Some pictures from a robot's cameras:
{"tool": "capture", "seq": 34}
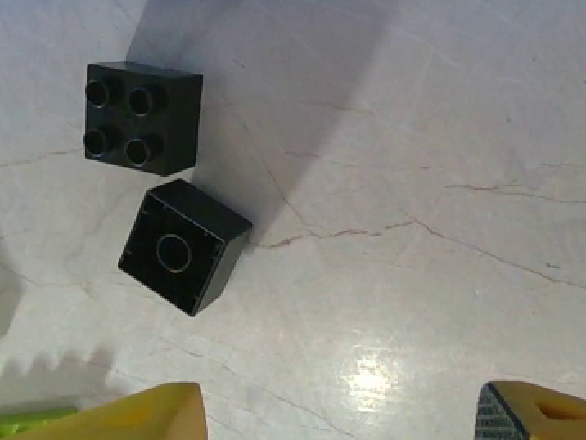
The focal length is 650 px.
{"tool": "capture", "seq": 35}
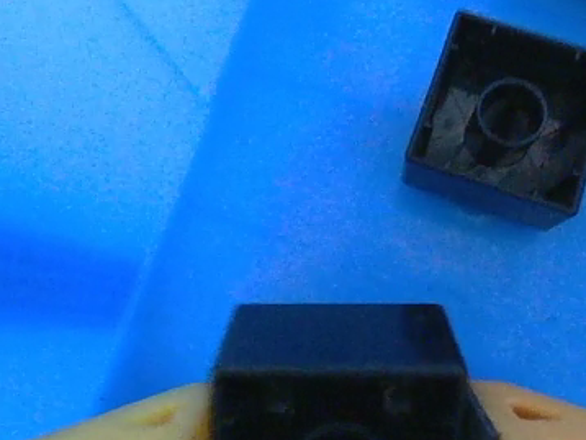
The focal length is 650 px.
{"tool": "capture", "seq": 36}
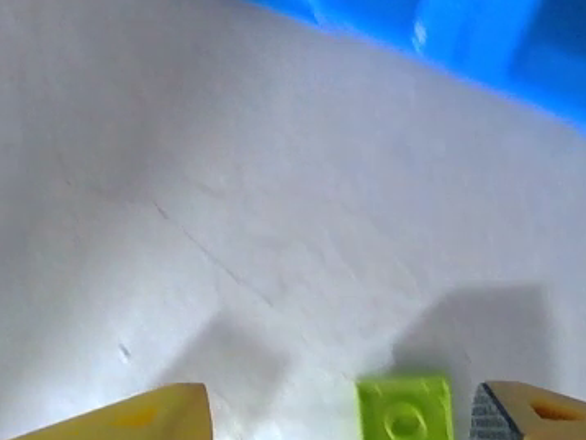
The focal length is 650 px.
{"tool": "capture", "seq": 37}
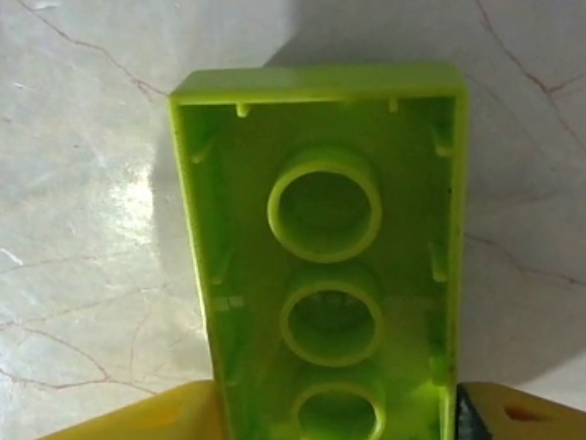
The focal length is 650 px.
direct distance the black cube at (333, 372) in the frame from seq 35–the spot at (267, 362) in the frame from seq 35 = 8 millimeters.
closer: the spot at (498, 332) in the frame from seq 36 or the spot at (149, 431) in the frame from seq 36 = The spot at (149, 431) in the frame from seq 36.
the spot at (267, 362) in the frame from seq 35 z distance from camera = 83 millimeters.
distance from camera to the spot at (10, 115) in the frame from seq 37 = 87 millimeters.
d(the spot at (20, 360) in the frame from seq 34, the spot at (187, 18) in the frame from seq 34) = 167 millimeters.
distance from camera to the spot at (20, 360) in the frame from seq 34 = 285 millimeters.
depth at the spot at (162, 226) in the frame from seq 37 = 93 millimeters.
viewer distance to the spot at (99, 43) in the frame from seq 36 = 246 millimeters.
